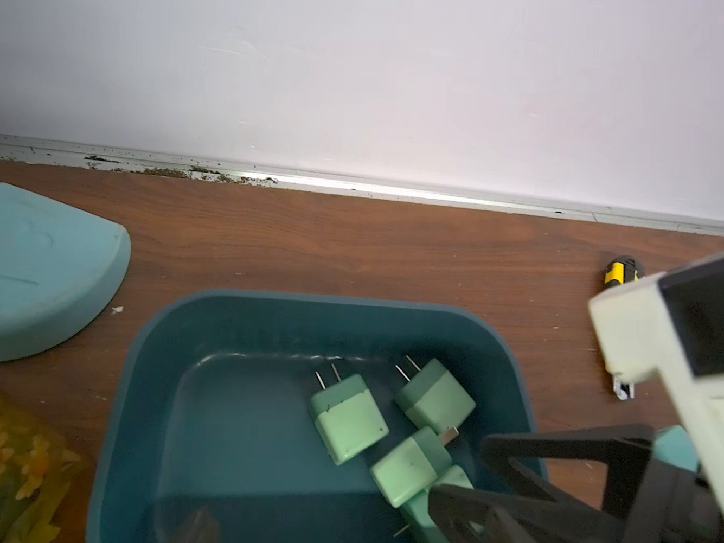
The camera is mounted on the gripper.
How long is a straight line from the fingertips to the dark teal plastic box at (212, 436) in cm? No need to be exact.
18 centimetres

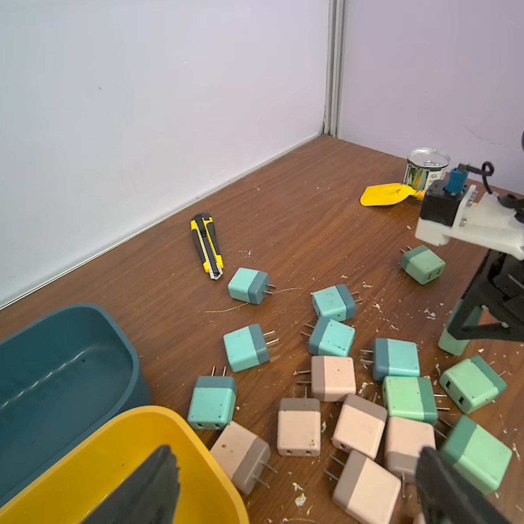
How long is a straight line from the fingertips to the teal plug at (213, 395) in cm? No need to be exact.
22 centimetres

